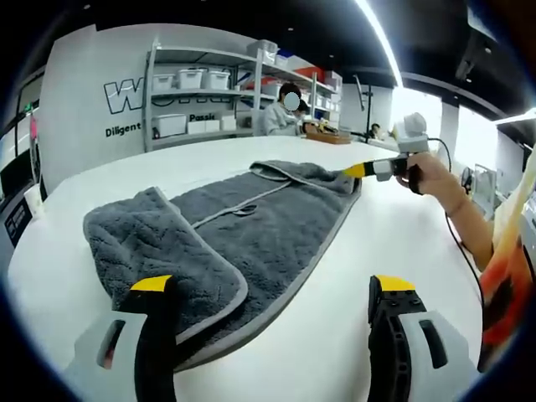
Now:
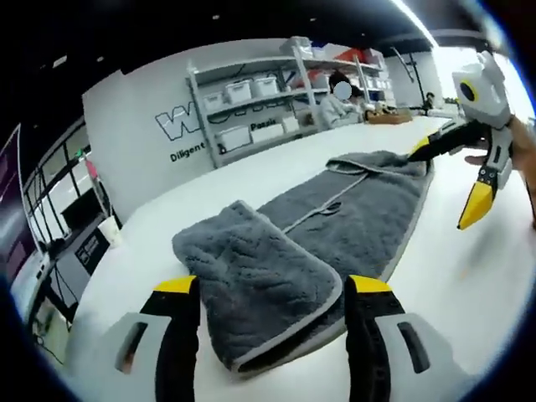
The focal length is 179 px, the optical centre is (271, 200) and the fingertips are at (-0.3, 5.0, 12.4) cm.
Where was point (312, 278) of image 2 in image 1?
[215, 278]
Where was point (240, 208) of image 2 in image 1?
[154, 195]
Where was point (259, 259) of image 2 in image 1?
[163, 250]
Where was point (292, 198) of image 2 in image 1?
[208, 193]
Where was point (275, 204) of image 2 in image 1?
[189, 197]
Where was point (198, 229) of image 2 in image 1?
[109, 209]
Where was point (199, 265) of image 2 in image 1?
[103, 247]
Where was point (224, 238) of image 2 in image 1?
[131, 222]
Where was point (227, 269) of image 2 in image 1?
[130, 257]
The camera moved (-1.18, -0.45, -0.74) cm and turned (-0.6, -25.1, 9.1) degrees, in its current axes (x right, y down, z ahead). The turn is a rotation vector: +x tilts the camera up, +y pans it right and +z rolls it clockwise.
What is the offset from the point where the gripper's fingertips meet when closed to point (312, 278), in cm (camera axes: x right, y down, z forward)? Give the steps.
Match in image 1: (215, 278)
Lens distortion: small
With the camera's turn undone = (215, 278) rotated by (0.6, 25.1, -9.1) degrees = (308, 275)
Parallax in x = 308 - 312 = -4 px, too small to triangulate
Depth: about 14.9 cm
Right of the camera: about 3.8 cm
Down from the camera: about 7.1 cm
Offset = (right, down, depth) - fingertips = (3.8, 7.1, 14.9) - (-0.3, 5.0, 12.4) = (4.1, 2.1, 2.5) cm
Between the fingers? no
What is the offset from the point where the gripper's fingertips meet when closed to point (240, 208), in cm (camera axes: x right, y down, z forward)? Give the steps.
Match in image 1: (154, 195)
Lens distortion: too large to triangulate
Depth: about 27.2 cm
Right of the camera = (x - centre x) * depth / focal length = (240 - 271) * 27.2 / 179 = -4.7 cm
Down from the camera = (y - centre y) * depth / focal length = (208 - 200) * 27.2 / 179 = 1.2 cm
Offset = (right, down, depth) - fingertips = (-4.7, 1.2, 27.2) - (-0.3, 5.0, 12.4) = (-4.4, -3.8, 14.8) cm
Between the fingers? no
